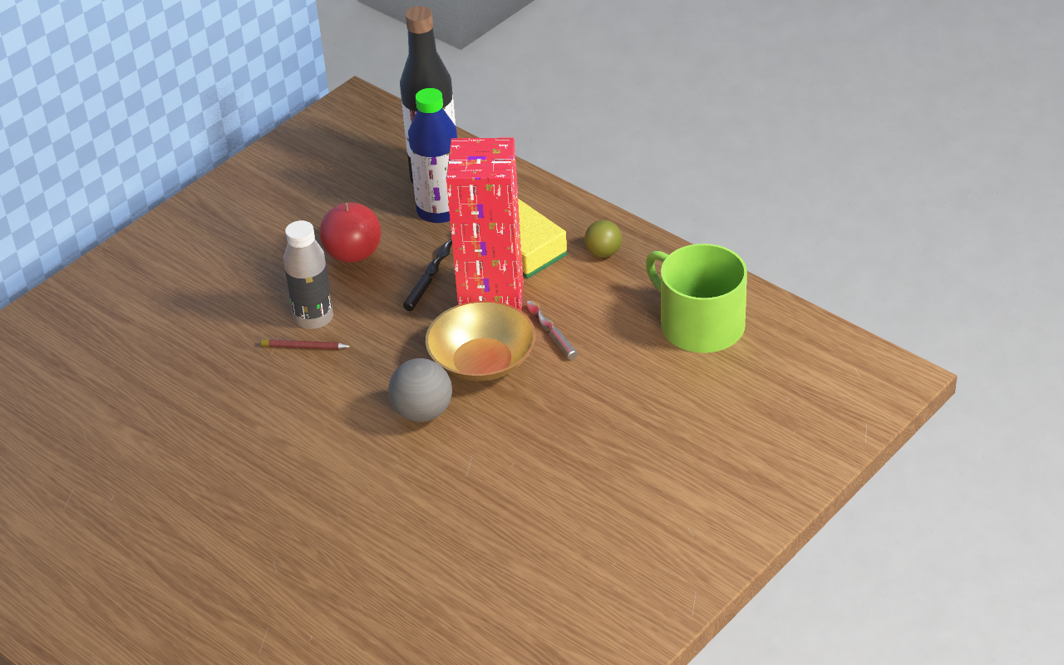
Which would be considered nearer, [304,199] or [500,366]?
[500,366]

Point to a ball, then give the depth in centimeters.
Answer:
(420,390), 205.9 centimeters

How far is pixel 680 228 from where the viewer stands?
3754mm

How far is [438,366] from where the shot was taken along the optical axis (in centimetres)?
208.2

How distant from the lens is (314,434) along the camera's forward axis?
6.885ft

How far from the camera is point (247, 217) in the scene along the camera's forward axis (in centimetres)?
237.0

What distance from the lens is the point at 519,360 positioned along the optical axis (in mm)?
2118

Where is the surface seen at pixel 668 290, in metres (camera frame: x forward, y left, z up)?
(2.131, -0.145, 0.045)

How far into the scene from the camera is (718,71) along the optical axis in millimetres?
4117

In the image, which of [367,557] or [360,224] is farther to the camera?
[360,224]

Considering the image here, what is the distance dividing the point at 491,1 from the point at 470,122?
0.339 meters

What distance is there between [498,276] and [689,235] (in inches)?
63.34

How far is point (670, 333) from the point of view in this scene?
2170mm

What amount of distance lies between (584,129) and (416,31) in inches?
69.09

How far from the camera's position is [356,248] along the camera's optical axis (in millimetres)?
2263

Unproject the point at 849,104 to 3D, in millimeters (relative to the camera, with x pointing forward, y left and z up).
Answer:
(4015, -637, 457)

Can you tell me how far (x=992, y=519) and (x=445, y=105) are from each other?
52.30 inches
